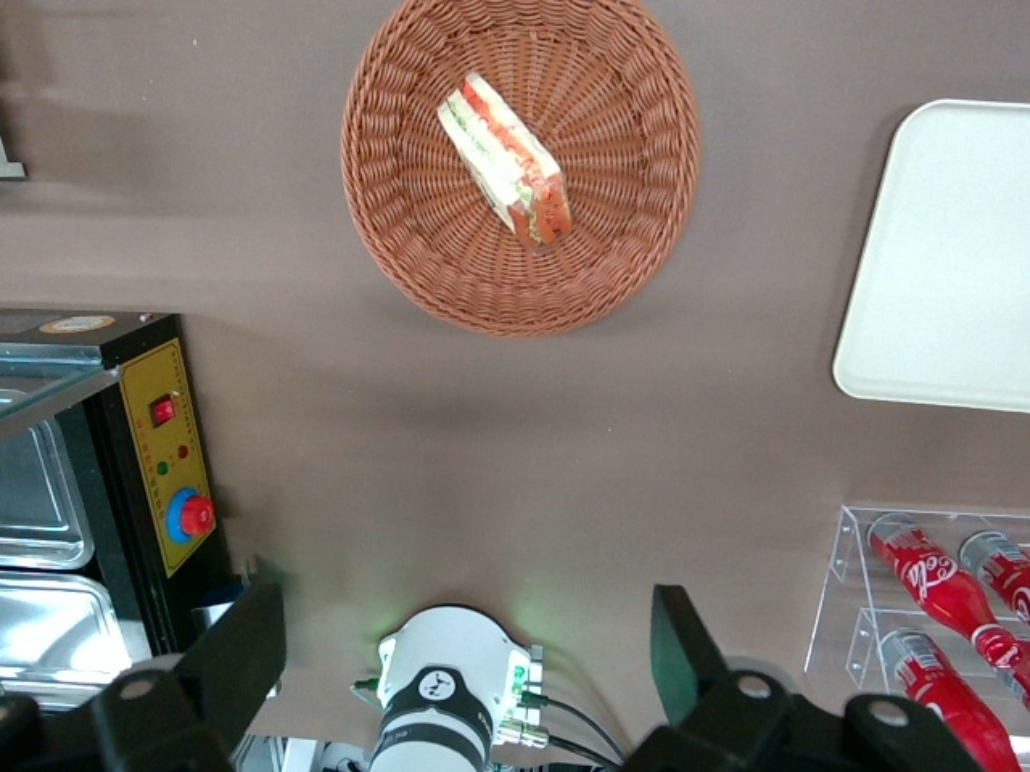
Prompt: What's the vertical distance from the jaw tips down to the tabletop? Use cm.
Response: 46.9 centimeters

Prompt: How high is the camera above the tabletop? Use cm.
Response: 60.0 centimeters

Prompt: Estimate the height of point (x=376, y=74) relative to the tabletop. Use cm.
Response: 5.0 centimeters

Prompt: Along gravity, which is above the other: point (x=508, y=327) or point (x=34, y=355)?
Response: point (x=34, y=355)

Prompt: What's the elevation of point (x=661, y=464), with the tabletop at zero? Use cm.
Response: 0.0 centimeters

